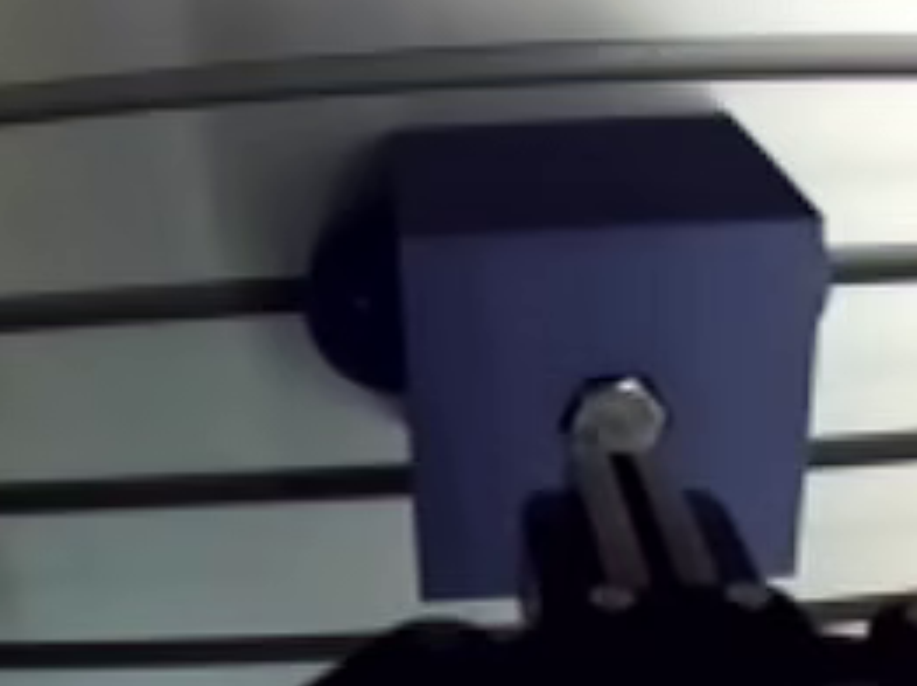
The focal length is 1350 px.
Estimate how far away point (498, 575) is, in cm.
25.4
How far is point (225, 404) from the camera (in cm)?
31.9
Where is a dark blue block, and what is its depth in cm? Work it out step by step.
Pixel: (607, 239)
Edges: (408, 365), (814, 342)
Size in the image = √((814 - 408)² + (365 - 342)²) = 407 px
True size ≈ 7.3 cm
Depth = focal length · true size / size in the image = 1350 · 7.3 / 407 = 24.2 cm
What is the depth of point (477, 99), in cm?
28.6
